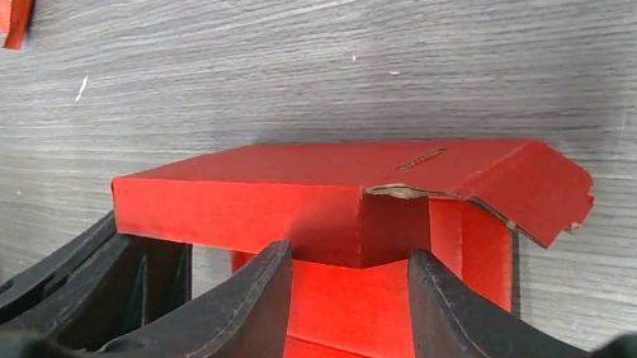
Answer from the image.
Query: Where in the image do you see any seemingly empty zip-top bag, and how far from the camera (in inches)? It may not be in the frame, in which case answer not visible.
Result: not visible
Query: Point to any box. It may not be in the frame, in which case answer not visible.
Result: (330,197)
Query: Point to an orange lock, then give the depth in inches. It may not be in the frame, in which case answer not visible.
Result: not visible
